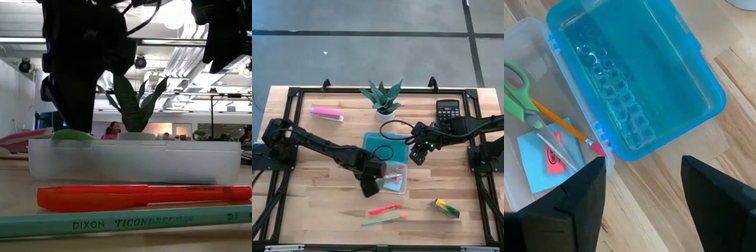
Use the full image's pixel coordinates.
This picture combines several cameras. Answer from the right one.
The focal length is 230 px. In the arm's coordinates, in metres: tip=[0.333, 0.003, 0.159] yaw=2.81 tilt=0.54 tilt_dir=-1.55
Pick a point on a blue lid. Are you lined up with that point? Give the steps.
Blue lid: pixel (635, 70)
Going straight down, the gripper lands at: (662, 162)
Offset right in the image ≈ -0.033 m
Offset up in the image ≈ 0.117 m
Image right, in the arm's axes = (cos(yaw), sin(yaw)) = (cos(2.81), sin(2.81)) = (-0.946, 0.326)
Image up, in the arm's axes = (-sin(yaw), cos(yaw)) = (-0.326, -0.946)
Move = offset right × image right + offset up × image up = -0.033 × (-0.946, 0.326) + 0.117 × (-0.326, -0.946) = (-0.007, -0.121) m
Goal = tip + move = (0.333, 0.003) + (-0.007, -0.121) = (0.326, -0.118) m
Length of the move = √((-0.007)² + (-0.121)²) = 0.121 m
Lined up (within 0.02 m)? 0.121 ≥ 0.02, so no
